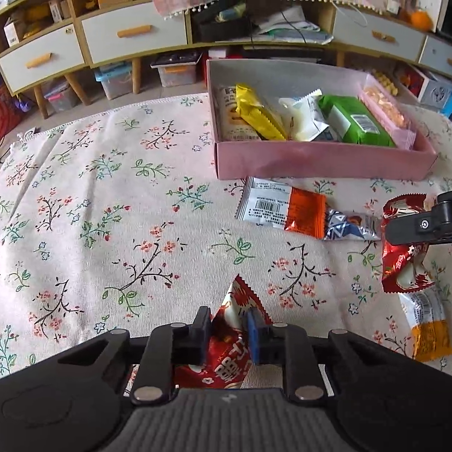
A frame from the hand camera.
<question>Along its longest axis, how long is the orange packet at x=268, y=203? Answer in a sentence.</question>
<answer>I make the orange packet at x=268, y=203 about 3.0 inches.</answer>
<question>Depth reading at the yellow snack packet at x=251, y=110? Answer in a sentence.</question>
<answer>It's about 8.9 inches away.</answer>
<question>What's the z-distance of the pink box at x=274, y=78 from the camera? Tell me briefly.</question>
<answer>Depth: 13.2 inches.</answer>
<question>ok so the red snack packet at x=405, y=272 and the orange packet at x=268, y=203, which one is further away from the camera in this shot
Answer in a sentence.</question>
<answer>That's the orange packet.</answer>
